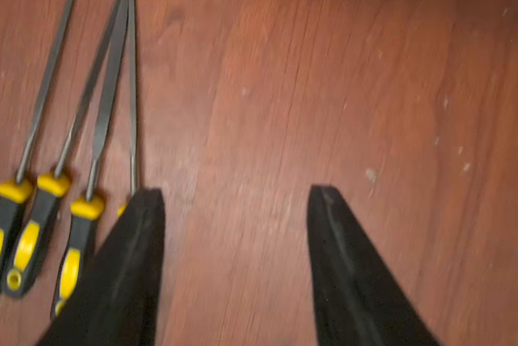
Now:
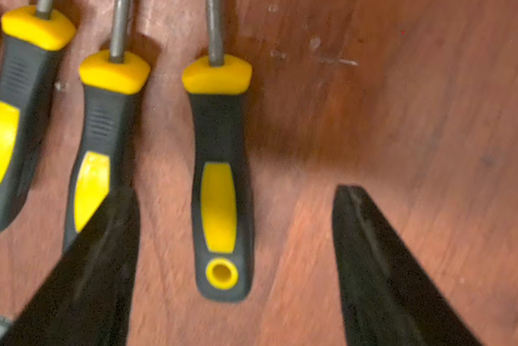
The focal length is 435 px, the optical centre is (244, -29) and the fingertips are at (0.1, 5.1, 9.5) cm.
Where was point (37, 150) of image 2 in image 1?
[44, 251]
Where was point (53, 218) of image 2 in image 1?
[46, 296]
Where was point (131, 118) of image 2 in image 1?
[93, 231]
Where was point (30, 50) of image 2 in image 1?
[48, 195]
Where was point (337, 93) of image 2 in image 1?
[192, 223]
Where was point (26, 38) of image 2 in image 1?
[47, 189]
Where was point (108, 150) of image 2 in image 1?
[80, 249]
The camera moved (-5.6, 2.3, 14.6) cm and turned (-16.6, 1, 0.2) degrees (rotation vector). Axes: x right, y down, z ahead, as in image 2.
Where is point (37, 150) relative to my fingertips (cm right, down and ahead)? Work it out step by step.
In image 1: (44, 251)
Lens distortion: small, but non-square pixels can throw off triangulation
Depth ≈ 12.4 cm
Right of the camera ≈ -5.9 cm
Down from the camera ≈ 4.8 cm
Offset = (right, down, depth) - fingertips = (-5.9, 4.8, 12.4) - (0.1, 5.1, 9.5) = (-6.0, -0.3, 2.9) cm
Would closing now pinch that exact spot? no
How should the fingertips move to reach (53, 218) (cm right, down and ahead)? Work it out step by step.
In image 1: (46, 296)
Lens distortion: small, but non-square pixels can throw off triangulation
Depth ≈ 13.4 cm
Right of the camera ≈ -5.9 cm
Down from the camera ≈ 7.1 cm
Offset = (right, down, depth) - fingertips = (-5.9, 7.1, 13.4) - (0.1, 5.1, 9.5) = (-6.0, 2.0, 3.9) cm
Would closing now pinch that exact spot? no
